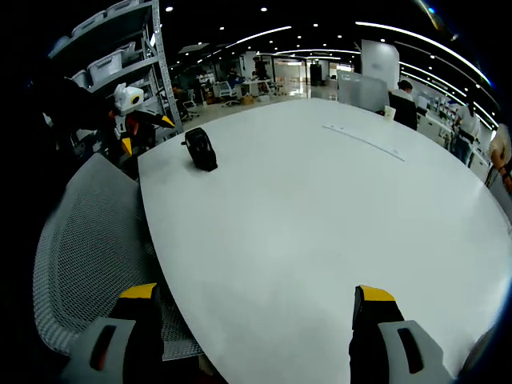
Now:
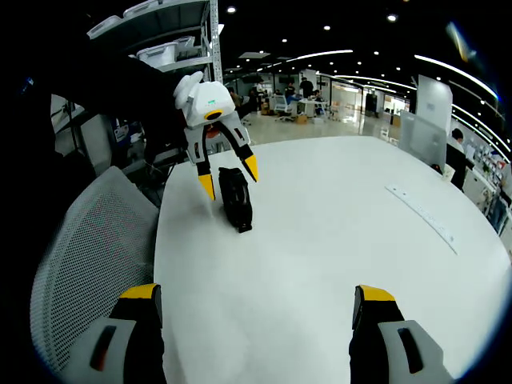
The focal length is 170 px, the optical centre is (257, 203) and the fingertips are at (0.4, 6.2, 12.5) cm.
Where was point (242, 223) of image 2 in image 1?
[209, 164]
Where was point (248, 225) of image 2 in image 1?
[215, 164]
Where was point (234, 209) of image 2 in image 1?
[201, 155]
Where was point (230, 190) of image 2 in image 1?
[195, 139]
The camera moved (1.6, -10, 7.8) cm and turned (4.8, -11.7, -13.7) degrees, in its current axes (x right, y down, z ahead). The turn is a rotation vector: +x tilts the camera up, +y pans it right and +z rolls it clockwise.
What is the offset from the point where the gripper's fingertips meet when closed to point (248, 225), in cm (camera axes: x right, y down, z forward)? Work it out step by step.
Same point in image 1: (215, 164)
Lens distortion: small
With the camera's turn undone = (215, 164) rotated by (-4.8, 11.7, 13.7) degrees = (259, 175)
Disparity in y = 175 - 225 = -50 px
Pixels from centre = 175 - 203 = -28 px
Depth = (focal length * move down - pixels from centre * move ahead) / disparity = (170 * (-10) - (-28) * 7.8) / (-50) = (-1700 - (-218.4)) / (-50) = -1481.6 / (-50) = 29.6 cm
Right of the camera = (x - centre x) * depth / focal length = (248 - 257) * 29.6 / 170 = -1.6 cm
Down from the camera = (y - centre y) * depth / focal length = (225 - 203) * 29.6 / 170 = 3.8 cm
From the fingertips = (right, down, depth) - fingertips = (-1.6, 3.8, 29.6) - (0.4, 6.2, 12.5) = (-2.0, -2.4, 17.1) cm
If I closed now, would that point be between the fingertips? no
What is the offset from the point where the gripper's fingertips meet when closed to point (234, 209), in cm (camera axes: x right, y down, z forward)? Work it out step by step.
Same point in image 1: (201, 155)
Lens distortion: too large to triangulate
Depth ≈ 27.8 cm
Right of the camera = (x - centre x) * depth / focal length = (234 - 257) * 27.8 / 170 = -3.8 cm
Down from the camera = (y - centre y) * depth / focal length = (209 - 203) * 27.8 / 170 = 1.0 cm
From the fingertips = (right, down, depth) - fingertips = (-3.8, 1.0, 27.8) - (0.4, 6.2, 12.5) = (-4.2, -5.2, 15.3) cm
If I closed now, would that point be between the fingertips? no
